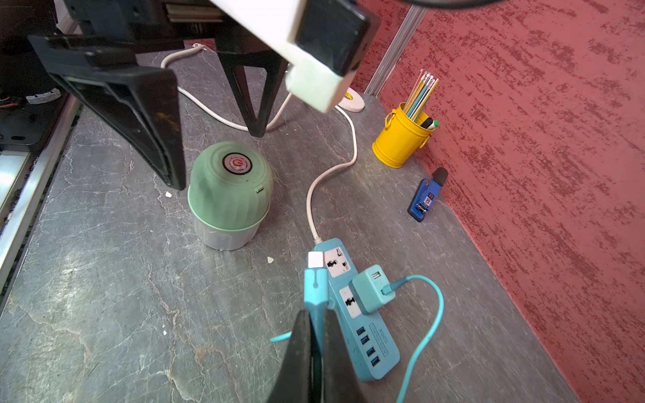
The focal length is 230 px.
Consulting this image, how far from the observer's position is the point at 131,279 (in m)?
0.24

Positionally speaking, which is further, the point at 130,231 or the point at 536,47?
the point at 536,47

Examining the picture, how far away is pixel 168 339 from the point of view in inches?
8.70

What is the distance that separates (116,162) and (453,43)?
0.76 meters

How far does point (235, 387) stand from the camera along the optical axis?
8.67 inches

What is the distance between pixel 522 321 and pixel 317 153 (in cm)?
50.1

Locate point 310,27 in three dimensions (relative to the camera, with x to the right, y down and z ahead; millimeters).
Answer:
(-4, -73, 103)

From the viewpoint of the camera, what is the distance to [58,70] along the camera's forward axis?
0.10m

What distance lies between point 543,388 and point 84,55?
0.63 metres

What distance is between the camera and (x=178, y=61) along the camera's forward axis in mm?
477

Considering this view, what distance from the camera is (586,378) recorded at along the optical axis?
386 mm

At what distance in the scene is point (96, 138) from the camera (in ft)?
1.01

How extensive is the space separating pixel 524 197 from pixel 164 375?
630mm

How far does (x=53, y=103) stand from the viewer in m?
0.31

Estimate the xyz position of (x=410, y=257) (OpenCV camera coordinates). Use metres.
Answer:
(0.167, 0.103, 0.413)

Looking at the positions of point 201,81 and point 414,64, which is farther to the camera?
point 414,64

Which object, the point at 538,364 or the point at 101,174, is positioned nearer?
the point at 101,174

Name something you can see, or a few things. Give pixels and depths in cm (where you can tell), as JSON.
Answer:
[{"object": "teal plug", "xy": [315, 282], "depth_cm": 9.7}, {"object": "teal cable", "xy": [441, 312]}, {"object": "blue stapler", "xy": [424, 200], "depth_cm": 47.0}, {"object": "table", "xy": [105, 296], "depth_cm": 22.1}]
